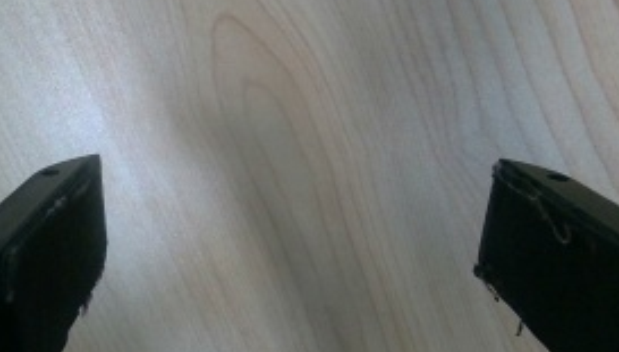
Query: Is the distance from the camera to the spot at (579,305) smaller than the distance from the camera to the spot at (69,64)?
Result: yes
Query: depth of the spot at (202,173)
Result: roughly 15.5 cm
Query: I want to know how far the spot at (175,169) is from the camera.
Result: roughly 15.3 cm
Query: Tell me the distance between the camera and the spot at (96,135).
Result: roughly 14.8 cm
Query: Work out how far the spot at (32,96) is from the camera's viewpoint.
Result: roughly 14.2 cm
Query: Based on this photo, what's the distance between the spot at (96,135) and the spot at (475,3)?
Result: roughly 12.5 cm
